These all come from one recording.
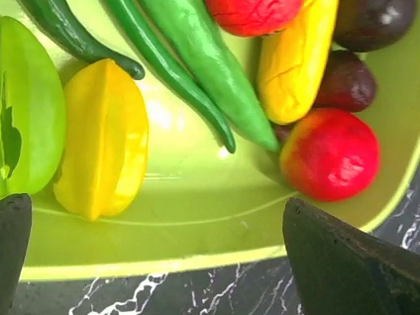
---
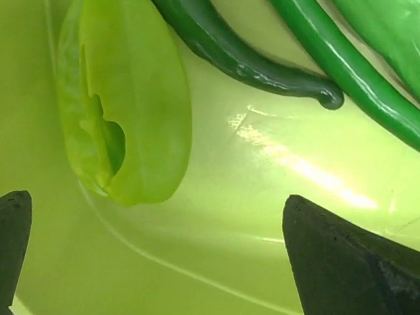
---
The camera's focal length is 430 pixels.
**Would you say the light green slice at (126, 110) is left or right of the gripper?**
Left, judging by the image.

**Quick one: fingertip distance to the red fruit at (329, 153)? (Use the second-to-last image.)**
Looks like 8.0 in.

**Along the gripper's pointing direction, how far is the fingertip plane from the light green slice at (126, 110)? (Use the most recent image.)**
Approximately 1.5 in.

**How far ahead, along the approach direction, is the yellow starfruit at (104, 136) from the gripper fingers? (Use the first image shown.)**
3.2 in in the pointing direction.

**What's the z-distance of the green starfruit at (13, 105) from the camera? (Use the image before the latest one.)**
The green starfruit at (13, 105) sits about 8.7 in away.

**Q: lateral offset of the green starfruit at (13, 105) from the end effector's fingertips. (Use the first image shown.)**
2.9 in left to line up with the green starfruit at (13, 105).

